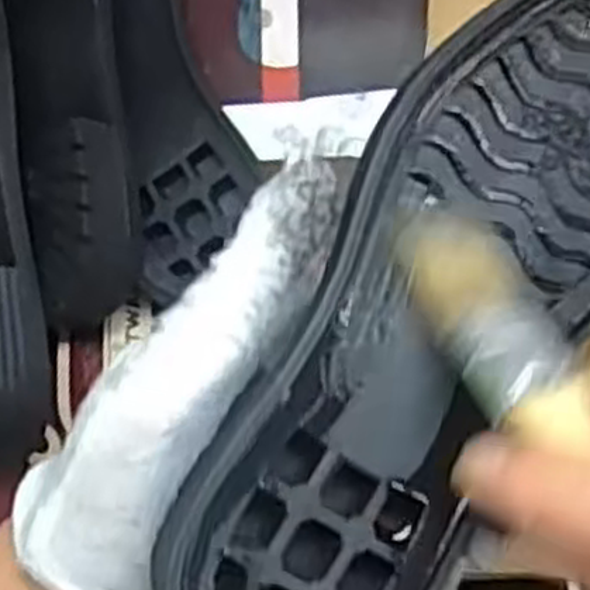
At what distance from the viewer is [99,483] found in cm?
23.6

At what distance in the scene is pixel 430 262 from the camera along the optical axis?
24.6cm

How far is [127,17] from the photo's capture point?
396mm

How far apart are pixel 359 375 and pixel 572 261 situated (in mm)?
70

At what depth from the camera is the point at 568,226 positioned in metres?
0.27

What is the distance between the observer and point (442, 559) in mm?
238

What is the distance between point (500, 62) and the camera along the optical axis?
0.27 metres

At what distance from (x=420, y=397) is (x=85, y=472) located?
0.252 ft

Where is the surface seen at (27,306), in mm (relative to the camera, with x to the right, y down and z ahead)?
(-89, 4, 370)

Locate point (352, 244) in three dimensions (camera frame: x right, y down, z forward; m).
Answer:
(0.013, -0.011, 0.242)

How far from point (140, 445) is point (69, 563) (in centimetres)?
3.7

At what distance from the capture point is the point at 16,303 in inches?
14.50

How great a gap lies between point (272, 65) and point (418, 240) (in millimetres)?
187

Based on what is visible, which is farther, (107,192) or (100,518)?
(107,192)

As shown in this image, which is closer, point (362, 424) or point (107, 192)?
point (362, 424)

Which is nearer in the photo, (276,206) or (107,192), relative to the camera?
(276,206)

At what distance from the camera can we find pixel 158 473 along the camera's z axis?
236 millimetres

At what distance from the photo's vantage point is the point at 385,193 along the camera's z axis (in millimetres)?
248

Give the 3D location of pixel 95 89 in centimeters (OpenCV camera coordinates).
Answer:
(-6.9, -7.1, 38.9)

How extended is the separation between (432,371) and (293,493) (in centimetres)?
4.3

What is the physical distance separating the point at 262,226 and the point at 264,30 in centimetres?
20.3
